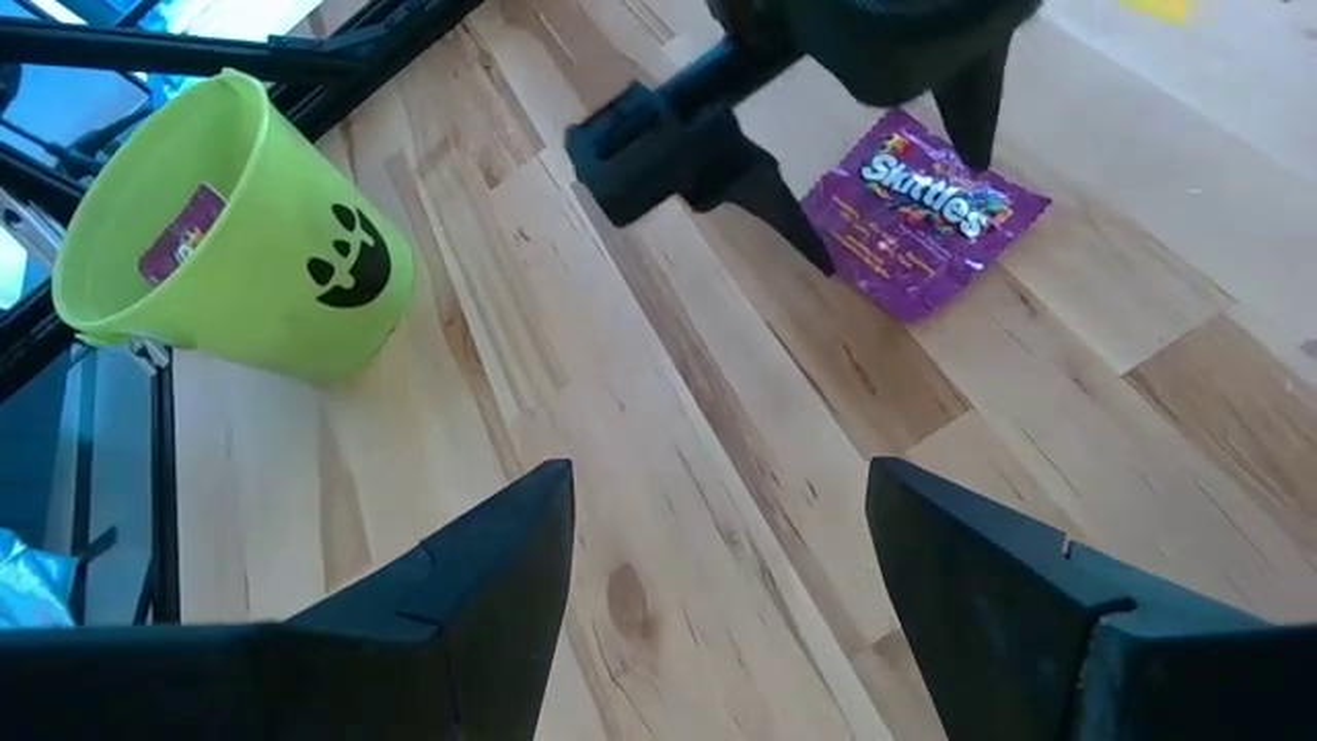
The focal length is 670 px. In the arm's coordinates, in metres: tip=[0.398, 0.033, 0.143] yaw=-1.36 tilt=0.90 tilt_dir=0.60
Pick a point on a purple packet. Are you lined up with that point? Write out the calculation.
Purple packet: at (916, 219)
Spot straight below the gripper: (887, 598)
Offset right in the picture ≈ 0.033 m
Offset up in the picture ≈ 0.146 m
Picture right, in the arm's axes = (cos(yaw), sin(yaw)) = (cos(-1.36), sin(-1.36)) = (0.209, -0.978)
Picture up, in the arm's axes = (-sin(yaw), cos(yaw)) = (0.978, 0.209)
Move = offset right · picture right + offset up · picture up = 0.033 · (0.209, -0.978) + 0.146 · (0.978, 0.209) = (0.150, -0.002) m
Target = tip + move = (0.398, 0.033) + (0.150, -0.002) = (0.548, 0.031) m
Distance to move = √(0.150² + (-0.002)²) = 0.150 m
Lined up (within 0.02 m)? 0.150 ≥ 0.02, so no
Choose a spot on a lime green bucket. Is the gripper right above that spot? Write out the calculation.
Lime green bucket: at (285, 297)
Spot straight below the gripper: (887, 598)
Offset right in the picture ≈ -0.257 m
Offset up in the picture ≈ 0.145 m
Picture right, in the arm's axes = (cos(yaw), sin(yaw)) = (cos(-1.36), sin(-1.36)) = (0.209, -0.978)
Picture up, in the arm's axes = (-sin(yaw), cos(yaw)) = (0.978, 0.209)
Move = offset right · picture right + offset up · picture up = -0.257 · (0.209, -0.978) + 0.145 · (0.978, 0.209) = (0.088, 0.282) m
Target = tip + move = (0.398, 0.033) + (0.088, 0.282) = (0.486, 0.315) m
Distance to move = √(0.088² + 0.282²) = 0.295 m
Lined up (within 0.02 m)? 0.295 ≥ 0.02, so no
